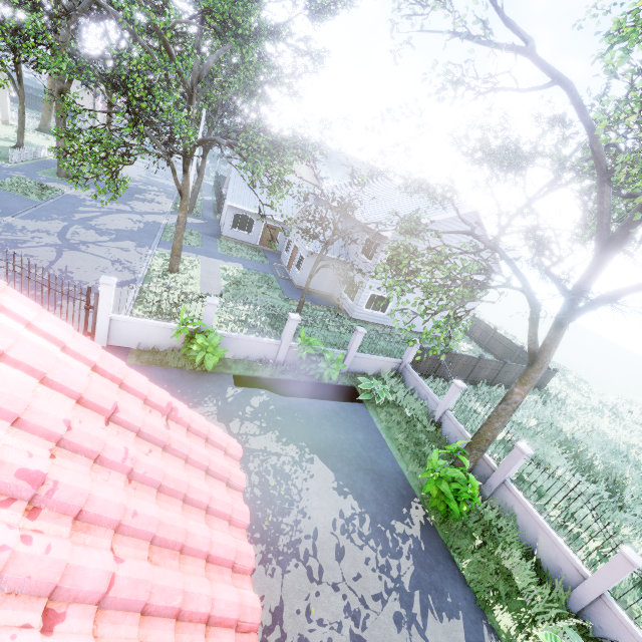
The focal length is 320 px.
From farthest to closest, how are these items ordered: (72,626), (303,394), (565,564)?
(303,394) > (565,564) > (72,626)

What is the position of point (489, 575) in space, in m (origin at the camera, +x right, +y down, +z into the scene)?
(4.64, 7.02, 8.87)

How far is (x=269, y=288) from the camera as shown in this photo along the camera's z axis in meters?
21.5

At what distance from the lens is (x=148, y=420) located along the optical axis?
4.01 m

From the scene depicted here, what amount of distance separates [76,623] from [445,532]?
10.3m

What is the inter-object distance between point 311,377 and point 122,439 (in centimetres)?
1095

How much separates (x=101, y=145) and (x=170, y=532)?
1567 cm

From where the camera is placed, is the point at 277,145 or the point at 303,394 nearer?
the point at 277,145

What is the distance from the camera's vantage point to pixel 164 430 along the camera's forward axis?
4094 millimetres

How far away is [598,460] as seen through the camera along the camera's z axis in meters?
15.6

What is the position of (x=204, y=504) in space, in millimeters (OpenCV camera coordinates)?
(-1445, 2263, 3969)

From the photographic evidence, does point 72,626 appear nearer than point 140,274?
Yes

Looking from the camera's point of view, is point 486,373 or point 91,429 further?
point 486,373

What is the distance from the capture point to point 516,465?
1075 centimetres

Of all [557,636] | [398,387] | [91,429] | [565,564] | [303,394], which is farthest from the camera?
[398,387]

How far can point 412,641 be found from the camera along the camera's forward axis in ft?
22.7

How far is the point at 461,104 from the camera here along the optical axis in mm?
7020

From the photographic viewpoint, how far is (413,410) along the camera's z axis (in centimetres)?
1502

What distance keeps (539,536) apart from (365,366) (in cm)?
871

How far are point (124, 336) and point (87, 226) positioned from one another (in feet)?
43.7

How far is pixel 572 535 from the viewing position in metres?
10.8

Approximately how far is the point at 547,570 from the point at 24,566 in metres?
12.2

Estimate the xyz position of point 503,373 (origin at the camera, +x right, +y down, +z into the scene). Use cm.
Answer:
(1126, 326, 1984)
